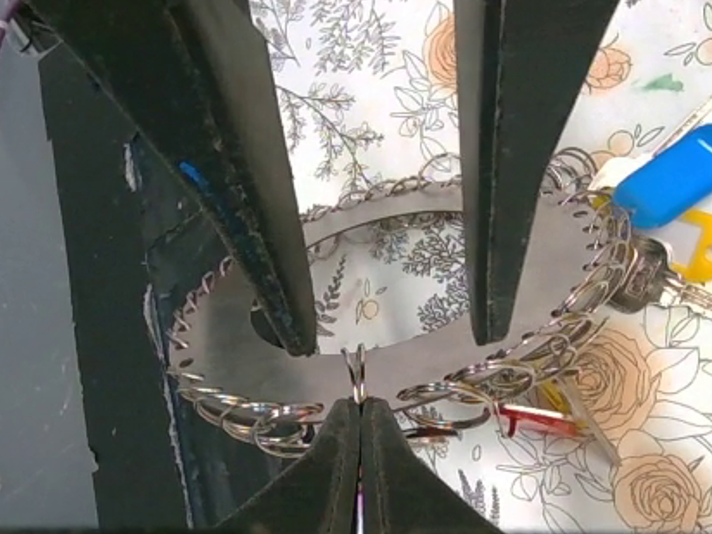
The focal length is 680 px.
<question>closest to cam between the yellow key located at <700, 244> and point <559, 85>?</question>
<answer>I'd say point <559, 85>.</answer>
<question>Please identify which of point <182, 45> and the red key located at <531, 420> is nearest the camera.</question>
<answer>It looks like point <182, 45> is nearer.</answer>
<question>what depth is the blue key located at <678, 178> at</question>
<answer>I'd say 8.5 inches.</answer>
<question>If I drew a straight line from point <156, 277> to the yellow key located at <700, 244>, how long would it be?</question>
<answer>approx 9.6 inches</answer>
<question>Need depth of point <156, 277> from the camera.</question>
<answer>That's 13.3 inches.</answer>
